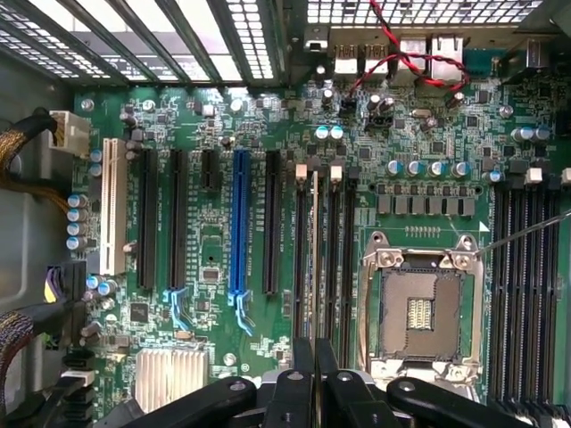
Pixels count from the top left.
**If I'm looking through this camera, how far away is point (116,299)?
[A] 0.233 meters
[B] 0.112 meters
[C] 0.162 meters
[D] 0.077 meters**
[A] 0.233 meters

**Please compute the straight-line distance between point (330,269) and point (320,93).
[A] 0.024 meters
[B] 0.052 meters
[C] 0.011 meters
[D] 0.114 meters**
[D] 0.114 meters

**please estimate depth for point (559,185)
[A] 0.434 meters
[B] 0.295 meters
[C] 0.201 meters
[D] 0.638 meters**
[C] 0.201 meters

**From the camera, how far is point (330,269)?
[A] 0.223 meters
[B] 0.065 meters
[C] 0.120 meters
[D] 0.035 meters**
[A] 0.223 meters

**Please verify whether the lens is less than 0.1 meters from point (325,216).
[A] No
[B] Yes**
[A] No

**What's the distance to point (406,17) from the camera position?
[A] 0.095 meters
[B] 0.339 meters
[C] 0.642 meters
[D] 0.180 meters**
[D] 0.180 meters

**What distance separates point (520,259) from the camera?
[A] 0.046 meters
[B] 0.021 meters
[C] 0.216 meters
[D] 0.099 meters**
[C] 0.216 meters

